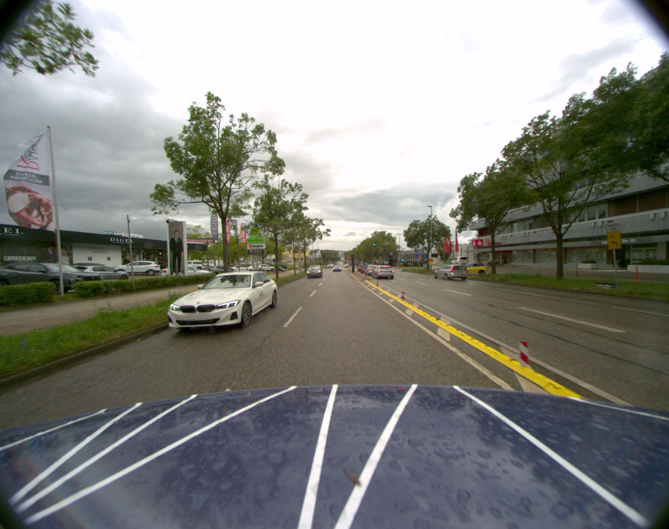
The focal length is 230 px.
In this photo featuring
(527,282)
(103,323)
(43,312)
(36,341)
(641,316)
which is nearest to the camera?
(36,341)

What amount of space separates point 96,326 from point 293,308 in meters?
5.58

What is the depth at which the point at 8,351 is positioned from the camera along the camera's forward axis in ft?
13.3

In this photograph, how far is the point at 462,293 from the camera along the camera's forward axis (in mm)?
13095

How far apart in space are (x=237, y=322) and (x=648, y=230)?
115 ft

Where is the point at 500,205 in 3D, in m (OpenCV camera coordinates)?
(13.79, -5.15, 19.72)

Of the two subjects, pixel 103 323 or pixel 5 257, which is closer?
pixel 103 323

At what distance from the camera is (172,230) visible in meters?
19.1

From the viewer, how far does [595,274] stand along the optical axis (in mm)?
22149

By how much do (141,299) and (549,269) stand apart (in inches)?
1708

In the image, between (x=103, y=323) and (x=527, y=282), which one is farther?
(x=527, y=282)

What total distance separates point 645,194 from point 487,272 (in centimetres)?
1515

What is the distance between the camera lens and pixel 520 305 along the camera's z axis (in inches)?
365

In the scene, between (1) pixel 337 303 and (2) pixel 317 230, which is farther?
(2) pixel 317 230

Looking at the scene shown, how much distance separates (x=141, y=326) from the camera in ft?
20.3

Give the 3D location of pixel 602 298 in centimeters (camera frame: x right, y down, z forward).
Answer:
(1320, 153, 1161)

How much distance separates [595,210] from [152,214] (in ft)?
139

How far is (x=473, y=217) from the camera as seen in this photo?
2450 centimetres

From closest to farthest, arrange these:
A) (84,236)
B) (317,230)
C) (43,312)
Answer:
(43,312)
(84,236)
(317,230)

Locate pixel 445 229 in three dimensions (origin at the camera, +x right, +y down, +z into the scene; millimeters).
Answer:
(17338, -5972, 37146)

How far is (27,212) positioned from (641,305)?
24733mm

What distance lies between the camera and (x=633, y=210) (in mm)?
23706

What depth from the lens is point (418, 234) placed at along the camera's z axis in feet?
125
